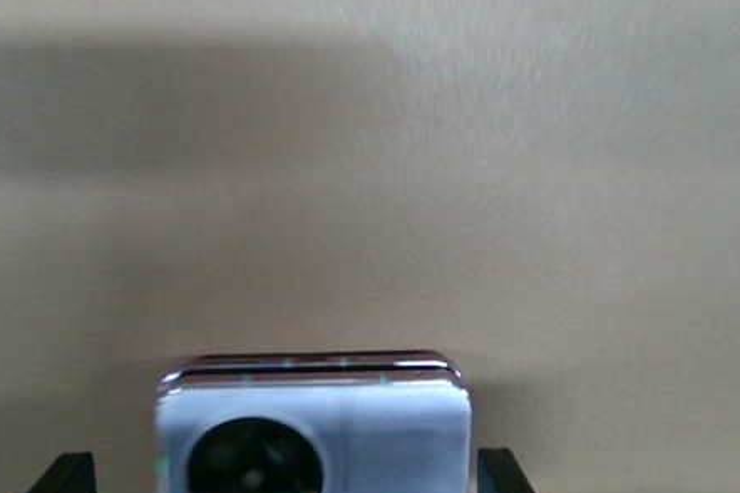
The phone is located 0.8cm from the end effector's fingertips.
